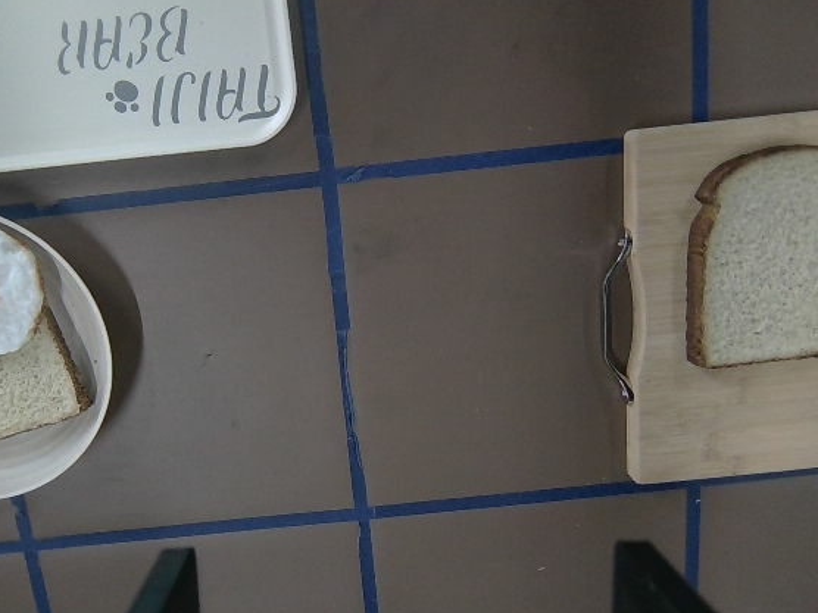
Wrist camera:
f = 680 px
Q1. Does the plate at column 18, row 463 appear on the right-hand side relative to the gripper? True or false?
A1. False.

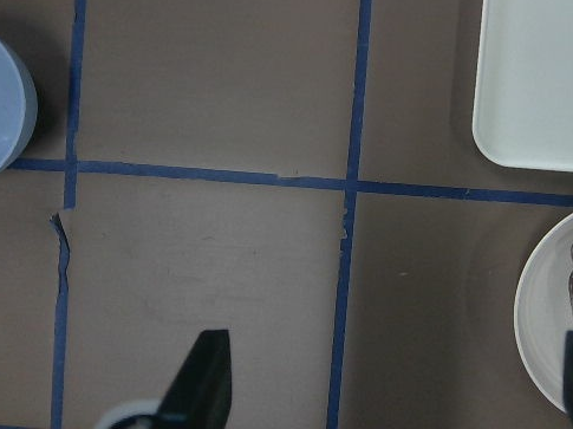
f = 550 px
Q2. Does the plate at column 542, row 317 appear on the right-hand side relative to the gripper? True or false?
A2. True.

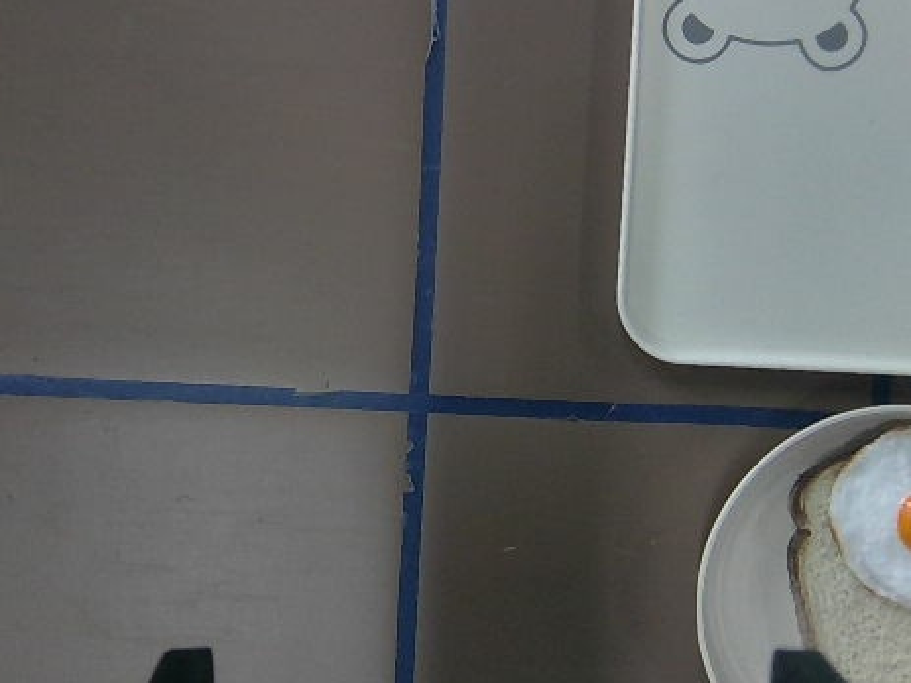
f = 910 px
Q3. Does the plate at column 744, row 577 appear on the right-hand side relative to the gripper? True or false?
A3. True.

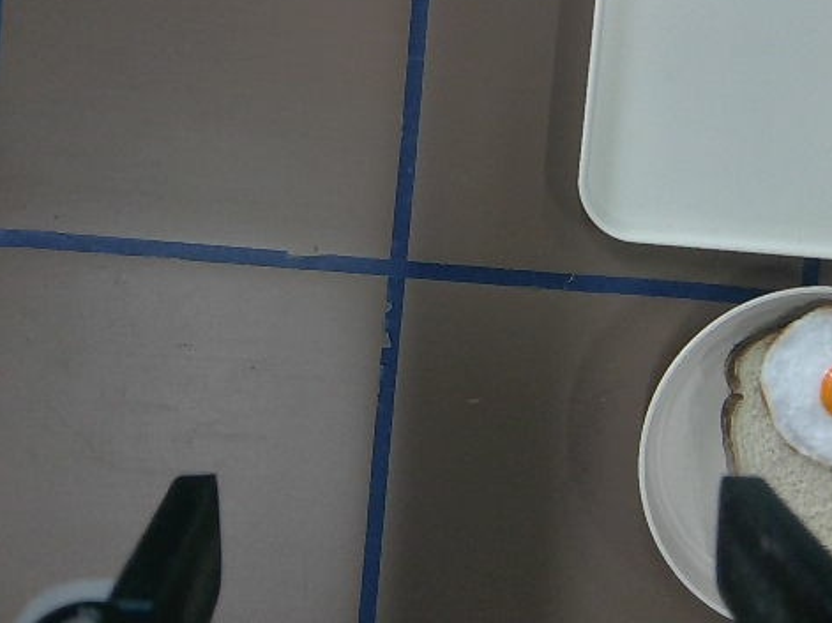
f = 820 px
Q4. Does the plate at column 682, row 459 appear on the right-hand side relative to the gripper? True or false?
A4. True.

